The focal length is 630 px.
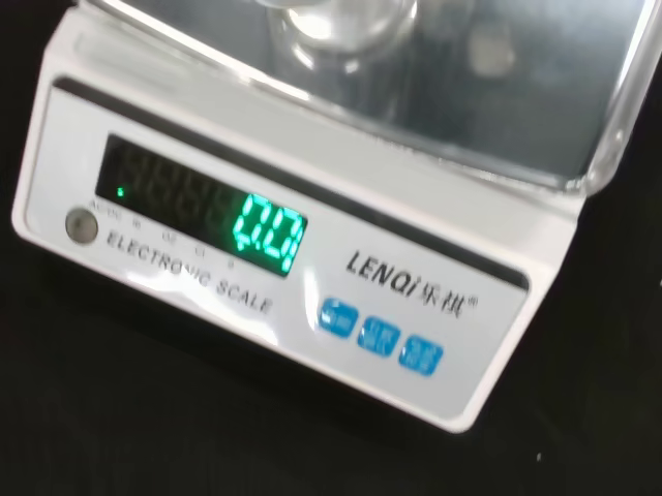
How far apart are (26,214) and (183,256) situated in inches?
2.46

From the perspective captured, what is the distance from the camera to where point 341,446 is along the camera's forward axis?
0.251 m

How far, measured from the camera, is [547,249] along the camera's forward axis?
8.17 inches

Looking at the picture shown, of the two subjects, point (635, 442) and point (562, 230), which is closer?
point (562, 230)

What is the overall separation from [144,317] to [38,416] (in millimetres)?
56

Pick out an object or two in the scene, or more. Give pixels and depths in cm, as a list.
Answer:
- balance [465,311]: 21.7 cm

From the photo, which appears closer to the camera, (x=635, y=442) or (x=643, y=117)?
(x=635, y=442)

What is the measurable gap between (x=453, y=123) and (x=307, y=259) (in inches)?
2.69

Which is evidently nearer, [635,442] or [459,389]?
[459,389]

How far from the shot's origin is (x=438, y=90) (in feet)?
0.665

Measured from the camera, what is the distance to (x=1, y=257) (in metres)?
0.264

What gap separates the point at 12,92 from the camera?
0.276 metres

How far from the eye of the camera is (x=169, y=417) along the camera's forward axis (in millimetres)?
253

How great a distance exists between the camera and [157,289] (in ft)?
0.781

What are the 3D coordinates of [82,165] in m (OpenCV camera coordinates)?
(-0.090, -0.030, 0.229)

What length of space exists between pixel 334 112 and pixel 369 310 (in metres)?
0.071

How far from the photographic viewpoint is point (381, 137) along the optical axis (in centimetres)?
20.1

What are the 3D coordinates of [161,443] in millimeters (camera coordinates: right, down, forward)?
(-68, 77, 251)
